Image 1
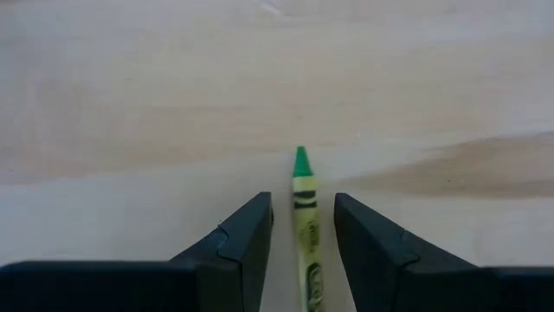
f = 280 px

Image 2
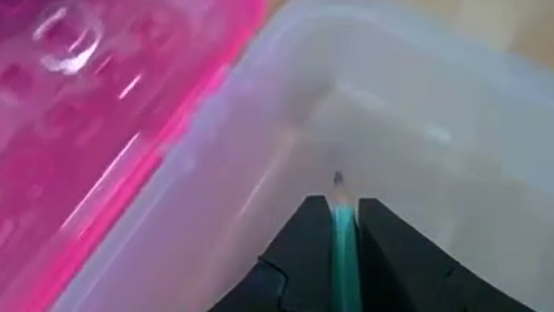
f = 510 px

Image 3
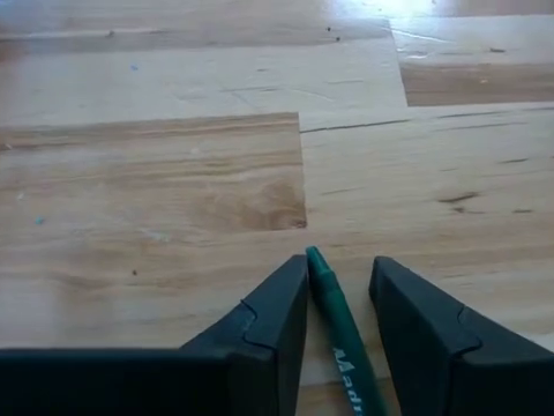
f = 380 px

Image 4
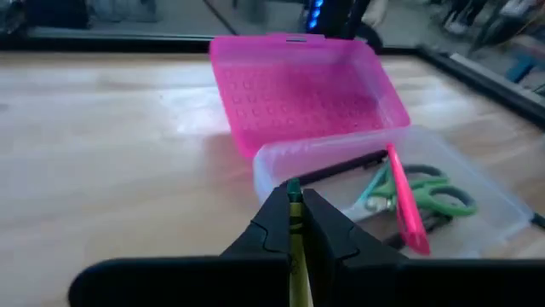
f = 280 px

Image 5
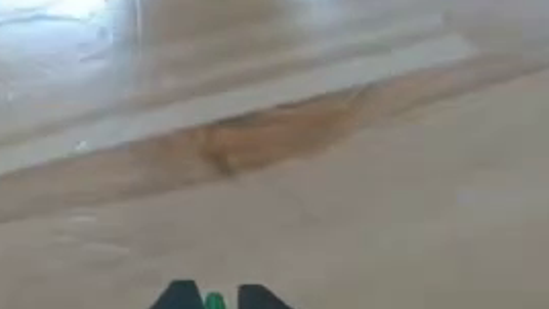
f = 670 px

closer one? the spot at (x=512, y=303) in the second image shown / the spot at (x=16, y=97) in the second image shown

The spot at (x=512, y=303) in the second image shown

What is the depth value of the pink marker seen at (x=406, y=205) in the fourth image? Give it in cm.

21.8cm

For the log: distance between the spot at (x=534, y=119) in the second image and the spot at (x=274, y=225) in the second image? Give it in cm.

7.2cm

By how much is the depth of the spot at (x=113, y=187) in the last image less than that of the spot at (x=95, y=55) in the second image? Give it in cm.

2.8cm

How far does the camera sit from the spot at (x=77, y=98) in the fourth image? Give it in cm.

27.7cm

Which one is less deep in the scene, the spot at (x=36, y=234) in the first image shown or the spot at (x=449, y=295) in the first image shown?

The spot at (x=449, y=295) in the first image shown

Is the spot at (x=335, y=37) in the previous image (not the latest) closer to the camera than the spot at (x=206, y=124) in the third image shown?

Nope

